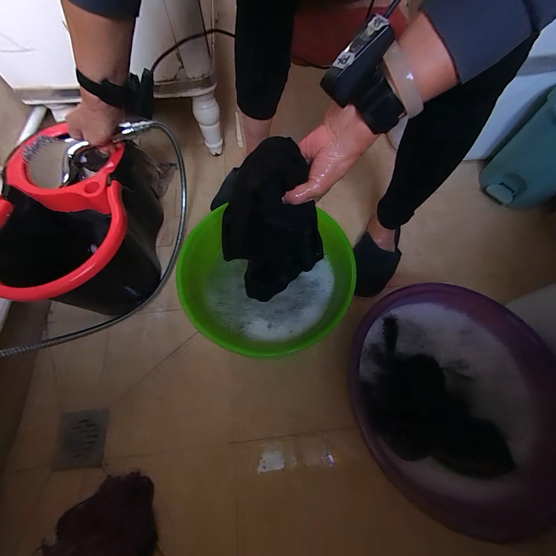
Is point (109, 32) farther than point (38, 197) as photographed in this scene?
No

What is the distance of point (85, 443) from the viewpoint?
1.560 ft

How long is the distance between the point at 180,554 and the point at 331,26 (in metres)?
1.689

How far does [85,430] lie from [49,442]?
0.066 m

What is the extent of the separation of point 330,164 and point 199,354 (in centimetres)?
48.6

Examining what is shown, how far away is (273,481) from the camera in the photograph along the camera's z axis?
453mm

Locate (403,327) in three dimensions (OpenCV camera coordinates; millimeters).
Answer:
(261, 103, 488)

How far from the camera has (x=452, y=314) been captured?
0.491m

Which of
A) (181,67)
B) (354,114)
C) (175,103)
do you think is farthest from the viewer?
(175,103)

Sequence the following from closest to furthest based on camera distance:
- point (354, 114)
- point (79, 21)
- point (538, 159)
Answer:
point (354, 114)
point (79, 21)
point (538, 159)

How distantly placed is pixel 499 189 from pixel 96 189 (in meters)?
1.048

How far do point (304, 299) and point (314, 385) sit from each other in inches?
7.57

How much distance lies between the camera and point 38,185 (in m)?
0.479

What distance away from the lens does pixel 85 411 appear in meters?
0.500

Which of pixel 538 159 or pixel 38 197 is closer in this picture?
pixel 38 197

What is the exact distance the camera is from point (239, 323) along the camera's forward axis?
0.515m

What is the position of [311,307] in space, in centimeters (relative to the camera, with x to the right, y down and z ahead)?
(7.4, 6.5, 52.4)

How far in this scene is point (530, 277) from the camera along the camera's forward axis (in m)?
0.558

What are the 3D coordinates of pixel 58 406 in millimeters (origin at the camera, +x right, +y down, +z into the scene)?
(-470, 276, 502)

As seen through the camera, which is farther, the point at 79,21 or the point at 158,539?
the point at 158,539

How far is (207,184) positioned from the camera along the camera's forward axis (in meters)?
0.759

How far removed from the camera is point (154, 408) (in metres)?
0.497

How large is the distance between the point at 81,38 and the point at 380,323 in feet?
2.143
